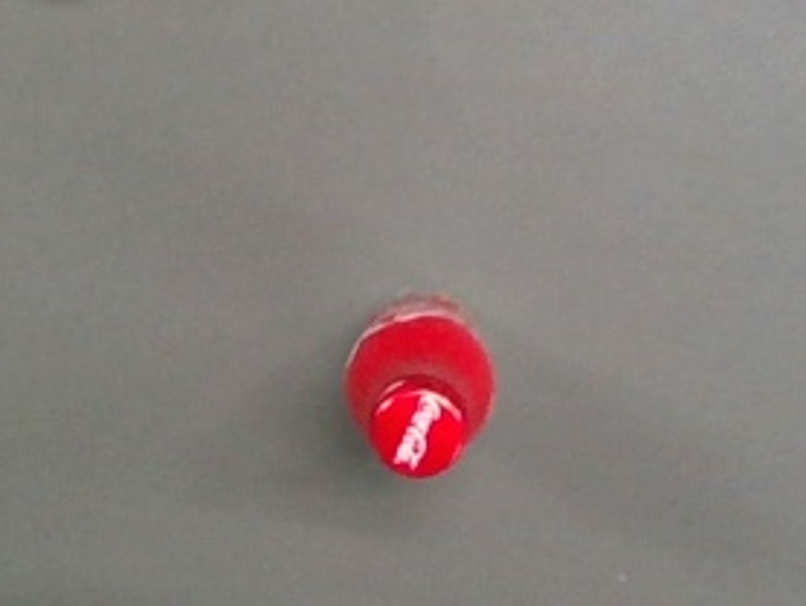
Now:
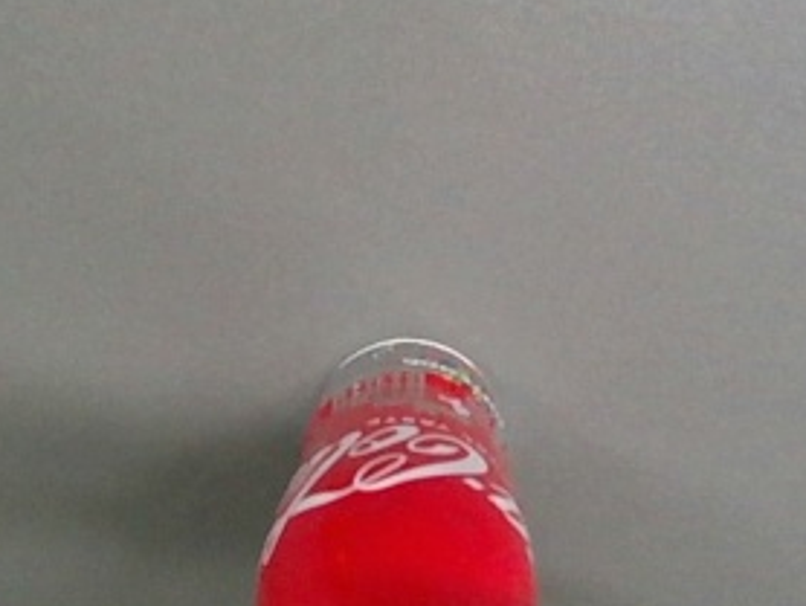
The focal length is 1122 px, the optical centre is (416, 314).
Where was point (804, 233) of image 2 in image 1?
[664, 218]
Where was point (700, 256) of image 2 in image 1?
[599, 235]
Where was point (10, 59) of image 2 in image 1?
[169, 127]
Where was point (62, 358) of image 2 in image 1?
[199, 312]
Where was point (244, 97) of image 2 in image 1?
[312, 145]
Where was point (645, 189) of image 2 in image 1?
[562, 194]
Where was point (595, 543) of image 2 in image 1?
[543, 425]
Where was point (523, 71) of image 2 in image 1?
[482, 123]
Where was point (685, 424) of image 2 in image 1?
[597, 344]
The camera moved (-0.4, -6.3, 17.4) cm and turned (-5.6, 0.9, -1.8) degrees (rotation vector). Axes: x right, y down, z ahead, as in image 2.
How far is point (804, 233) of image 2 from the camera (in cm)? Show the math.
Same point in image 1: (664, 218)
Lens distortion: small
Corrected for the turn = (664, 218) rotated by (5.6, -0.9, 1.8) degrees = (653, 114)
Disparity in x = 653 - 804 = -151 px
Pixels from centre = 653 - 416 = 237 px
Depth = (focal length × move right - pixels from centre × move ahead) / disparity = (1122 × (-0.4) - 237 × 17.4) / (-151) = (-448.8 - 4123.8) / (-151) = -4572.6 / (-151) = 30.3 cm
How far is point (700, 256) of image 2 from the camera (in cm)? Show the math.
Same point in image 1: (599, 235)
Lens distortion: small
Corrected for the turn = (599, 235) rotated by (5.6, -0.9, 1.8) degrees = (587, 130)
Disparity in y = 130 - 256 = -126 px
Pixels from centre = 130 - 314 = -184 px
Depth = (focal length × move down - pixels from centre × move ahead) / disparity = (1122 × (-6.3) - (-184) × 17.4) / (-126) = (-7068.6 - (-3201.6)) / (-126) = -3867 / (-126) = 30.7 cm
